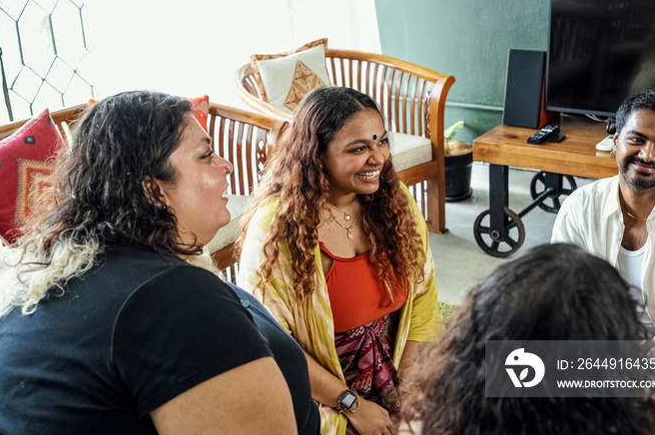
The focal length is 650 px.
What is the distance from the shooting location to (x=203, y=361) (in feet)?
2.72

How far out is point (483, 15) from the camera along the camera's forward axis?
12.5 ft

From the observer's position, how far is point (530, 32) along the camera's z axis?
3.69m

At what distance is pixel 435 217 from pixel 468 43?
1.25 meters

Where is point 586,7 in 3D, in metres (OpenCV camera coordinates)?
(1.14, -0.92, 2.84)

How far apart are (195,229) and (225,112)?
5.63 ft

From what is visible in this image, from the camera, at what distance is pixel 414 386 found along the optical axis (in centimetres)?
87

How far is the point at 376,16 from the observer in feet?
13.9

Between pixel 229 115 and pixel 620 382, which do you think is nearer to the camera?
pixel 620 382

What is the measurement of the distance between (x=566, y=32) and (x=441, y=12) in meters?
1.19

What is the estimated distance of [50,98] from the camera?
9.47 ft

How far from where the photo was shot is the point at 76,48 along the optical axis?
9.57ft

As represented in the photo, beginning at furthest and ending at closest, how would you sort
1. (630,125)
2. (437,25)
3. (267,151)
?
(437,25) > (267,151) > (630,125)

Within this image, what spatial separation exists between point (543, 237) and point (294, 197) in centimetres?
200

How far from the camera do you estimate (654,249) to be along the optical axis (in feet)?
5.41

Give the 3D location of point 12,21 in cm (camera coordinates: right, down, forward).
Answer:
(-131, -81, 269)

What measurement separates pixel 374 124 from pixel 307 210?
0.92ft

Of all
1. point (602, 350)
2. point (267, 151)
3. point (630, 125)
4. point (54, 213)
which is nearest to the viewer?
point (602, 350)

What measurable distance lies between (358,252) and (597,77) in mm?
1842

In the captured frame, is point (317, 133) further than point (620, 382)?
Yes

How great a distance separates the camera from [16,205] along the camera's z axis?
1.95 meters

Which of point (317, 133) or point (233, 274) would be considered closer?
point (317, 133)

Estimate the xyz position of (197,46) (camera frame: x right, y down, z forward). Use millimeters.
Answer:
(-667, -876, 3310)
